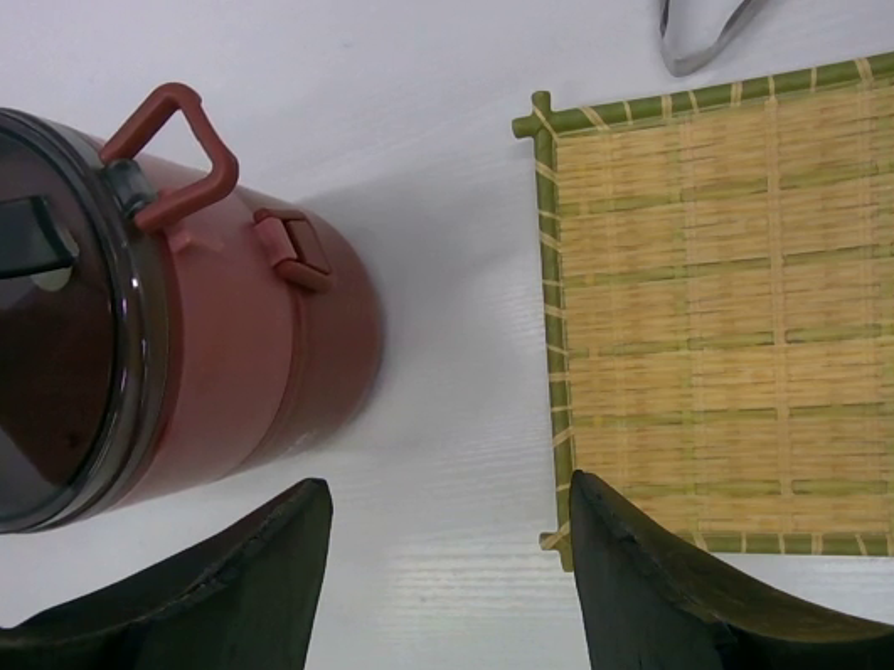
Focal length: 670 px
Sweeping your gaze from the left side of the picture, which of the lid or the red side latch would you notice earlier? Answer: the lid
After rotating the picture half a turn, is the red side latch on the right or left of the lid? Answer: left
